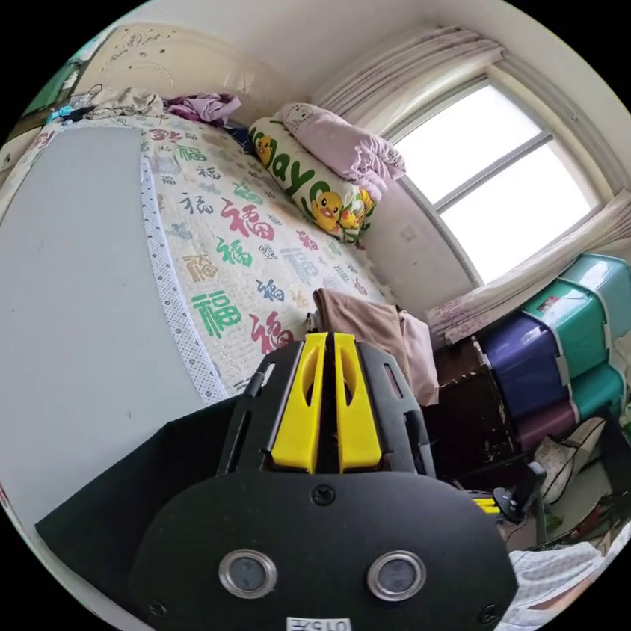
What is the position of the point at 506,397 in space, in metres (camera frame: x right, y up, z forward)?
(0.894, -0.367, 0.673)

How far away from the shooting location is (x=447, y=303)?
48.20 inches

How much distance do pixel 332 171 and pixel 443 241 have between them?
3.035 feet

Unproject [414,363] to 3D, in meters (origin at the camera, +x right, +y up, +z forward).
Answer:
(0.366, -0.175, 0.706)

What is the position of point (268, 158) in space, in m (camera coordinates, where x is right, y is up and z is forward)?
(-0.302, 0.981, 1.096)

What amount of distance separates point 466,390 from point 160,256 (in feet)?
3.956

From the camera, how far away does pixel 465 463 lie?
2.441ft

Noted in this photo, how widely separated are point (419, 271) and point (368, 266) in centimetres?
38.6

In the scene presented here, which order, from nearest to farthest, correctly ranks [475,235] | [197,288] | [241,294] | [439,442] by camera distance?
1. [197,288]
2. [241,294]
3. [439,442]
4. [475,235]

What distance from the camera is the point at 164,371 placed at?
28.7 centimetres

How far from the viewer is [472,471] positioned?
26.63 inches

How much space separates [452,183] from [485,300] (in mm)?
1028

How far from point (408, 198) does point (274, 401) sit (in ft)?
5.732

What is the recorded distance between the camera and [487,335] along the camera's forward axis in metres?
1.009

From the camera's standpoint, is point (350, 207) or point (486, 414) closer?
point (486, 414)

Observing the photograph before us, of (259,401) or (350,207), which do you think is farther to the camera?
(350,207)

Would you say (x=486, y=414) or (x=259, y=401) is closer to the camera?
(x=259, y=401)

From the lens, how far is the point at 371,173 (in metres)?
1.000

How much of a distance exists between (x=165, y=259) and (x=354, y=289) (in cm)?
82.6

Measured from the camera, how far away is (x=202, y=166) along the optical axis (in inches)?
27.86

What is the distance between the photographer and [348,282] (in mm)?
1020

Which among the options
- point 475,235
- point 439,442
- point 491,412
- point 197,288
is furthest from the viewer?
point 475,235

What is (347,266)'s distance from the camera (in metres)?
1.139
